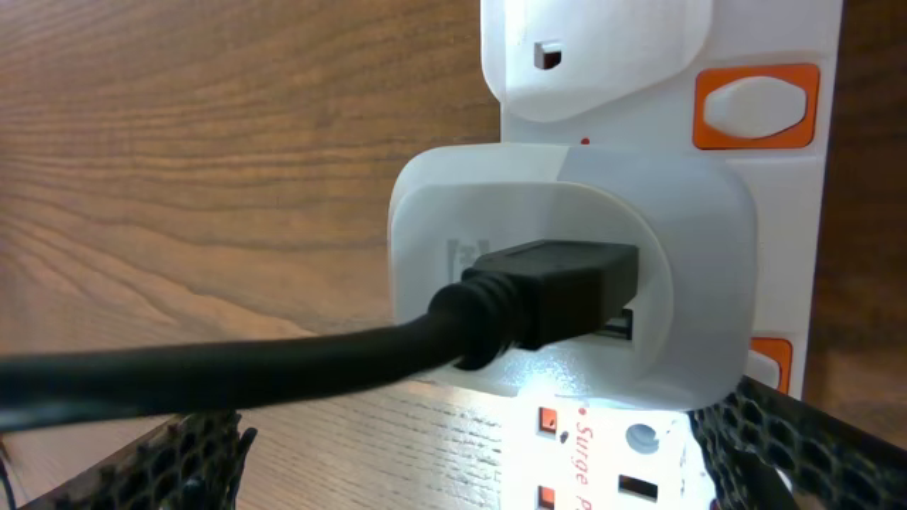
To bring the fingertips to the socket at pixel (622, 454), the gripper must move 4.1 centimeters to the right, 1.7 centimeters down and 0.7 centimeters forward.
The planar move that aligns the end effector with the white adapter at pixel (611, 201) is 2.5 centimeters to the right and 4.9 centimeters up.
Straight-line range from the fingertips to the orange switch at pixel (756, 105): 8.7 centimeters.
The camera sees the white adapter at pixel (611, 201) at a depth of 6.9 centimeters.
